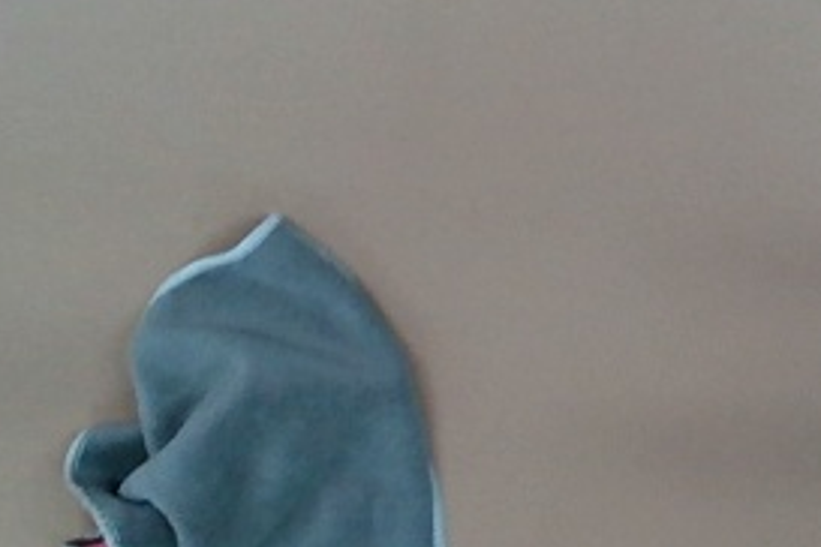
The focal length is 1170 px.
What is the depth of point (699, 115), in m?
0.546
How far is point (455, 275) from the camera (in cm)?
56.8
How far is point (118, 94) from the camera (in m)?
0.539
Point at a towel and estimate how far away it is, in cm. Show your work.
Position in the image: (266, 491)
Endpoints: (90, 428), (421, 417)
Apparent size = √((421 - 90)² + (428 - 417)²) = 331 px
True size ≈ 16.7 cm
Distance = focal length × true size / apparent size = 1170 × 16.7 / 331 = 59.0 cm
